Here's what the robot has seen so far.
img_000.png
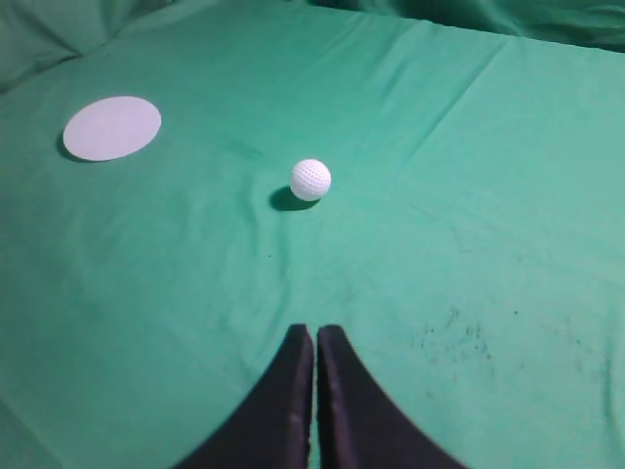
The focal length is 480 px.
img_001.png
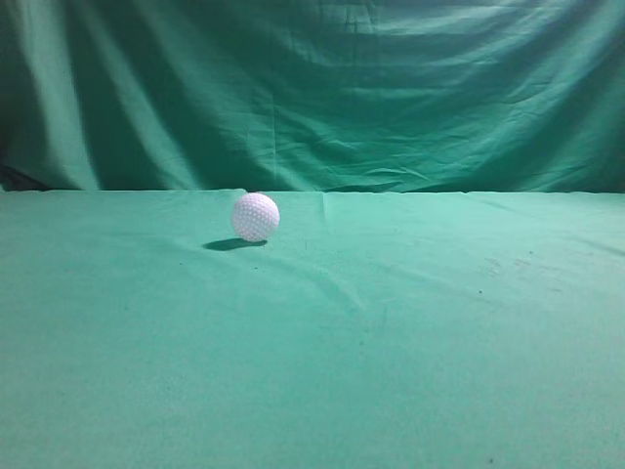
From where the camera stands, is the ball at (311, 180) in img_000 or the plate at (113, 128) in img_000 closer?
Measured from the camera, the closer of the ball at (311, 180) in img_000 and the plate at (113, 128) in img_000 is the ball.

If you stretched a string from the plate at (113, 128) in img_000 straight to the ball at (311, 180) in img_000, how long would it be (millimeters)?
The plate at (113, 128) in img_000 and the ball at (311, 180) in img_000 are 313 millimeters apart.

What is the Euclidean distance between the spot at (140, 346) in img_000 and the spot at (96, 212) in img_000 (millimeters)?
distance from the spot at (140, 346) in img_000 to the spot at (96, 212) in img_000 is roughly 194 millimeters

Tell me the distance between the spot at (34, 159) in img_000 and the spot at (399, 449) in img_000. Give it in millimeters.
From the spot at (34, 159) in img_000 to the spot at (399, 449) in img_000 it is 665 millimeters.

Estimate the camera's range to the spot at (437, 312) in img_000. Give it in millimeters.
Looking through the camera, the spot at (437, 312) in img_000 is about 370 millimeters away.

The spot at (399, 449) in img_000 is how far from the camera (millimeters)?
The depth of the spot at (399, 449) in img_000 is 67 millimeters.

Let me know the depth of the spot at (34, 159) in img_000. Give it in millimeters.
Relative to the camera, the spot at (34, 159) in img_000 sits at a depth of 612 millimeters.

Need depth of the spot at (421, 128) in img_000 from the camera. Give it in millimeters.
Along the camera's viewing axis, the spot at (421, 128) in img_000 is 539 millimeters out.

